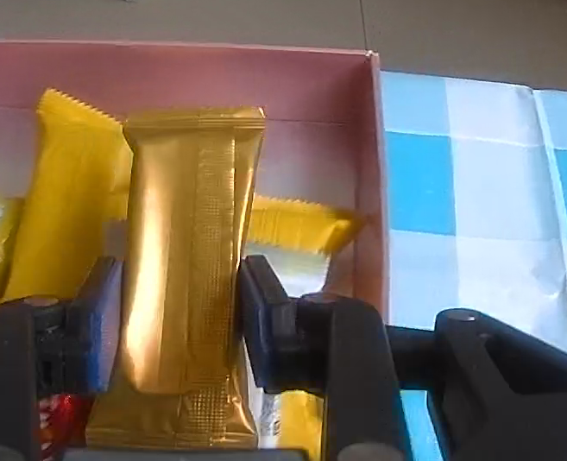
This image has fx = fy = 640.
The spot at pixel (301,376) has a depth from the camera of 104 mm.
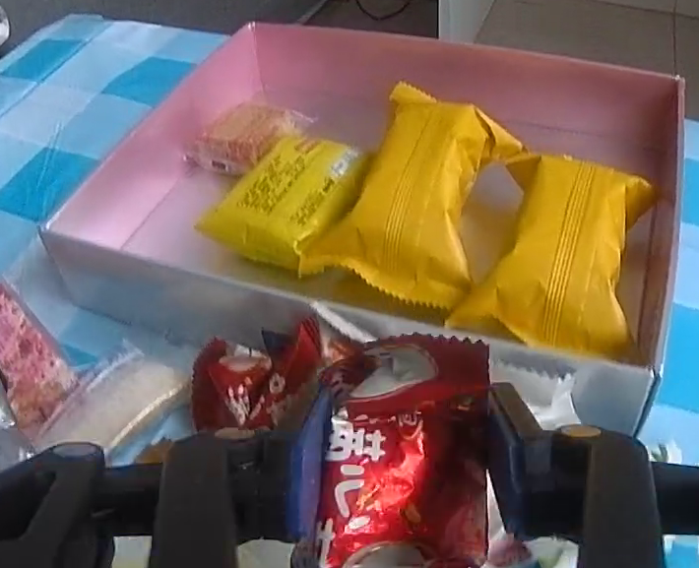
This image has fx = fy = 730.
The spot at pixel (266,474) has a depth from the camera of 106 mm.
